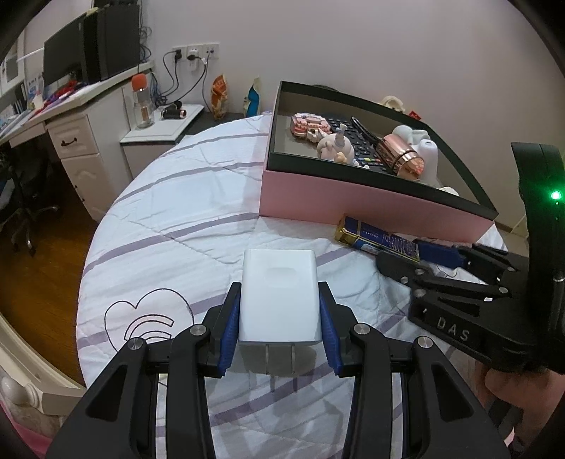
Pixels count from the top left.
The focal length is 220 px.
Along the camera's depth axis, how much farther is the spot at (x=396, y=84) than the white charger plug at pixel (x=278, y=296)? Reply in plain English. 70.4 cm more distance.
Find the depth of the nightstand at pixel (x=159, y=130). Reply in plain English. It's roughly 76.4 cm from the lens.
Can you tell how far the spot at (x=347, y=327) is from the camera? Reply in plain English. It's 7.9 cm away.
How far away from the viewer does the spot at (x=220, y=367) sit? Reply in plain English. 6.3 cm from the camera.
closest to cam between the spot at (x=363, y=291) and the spot at (x=123, y=133)? Reply in plain English. That's the spot at (x=363, y=291).
How far is the spot at (x=99, y=282) from me, looking through this camera? Reply in plain English. Close to 11.6 cm.
